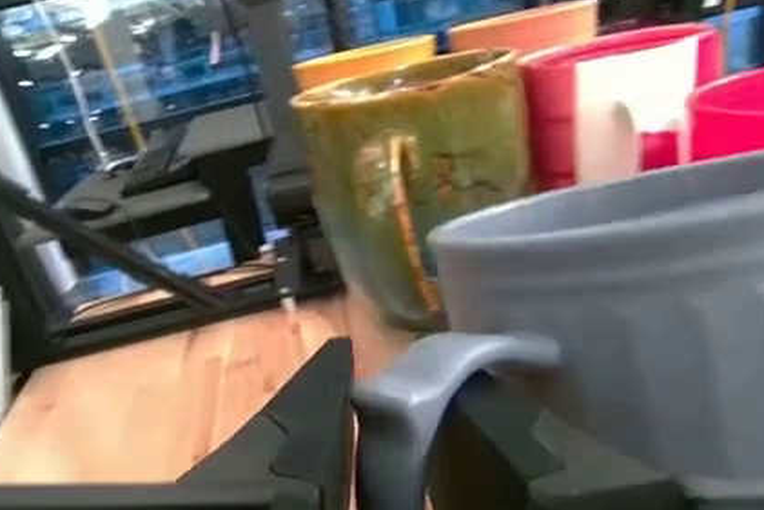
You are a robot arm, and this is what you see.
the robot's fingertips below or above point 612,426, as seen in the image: above
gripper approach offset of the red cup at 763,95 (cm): 12
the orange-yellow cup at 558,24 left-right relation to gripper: right
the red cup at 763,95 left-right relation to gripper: right
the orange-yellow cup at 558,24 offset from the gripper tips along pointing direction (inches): 10
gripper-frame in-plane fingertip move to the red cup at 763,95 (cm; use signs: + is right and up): 15, 4
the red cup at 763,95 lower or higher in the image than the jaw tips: higher
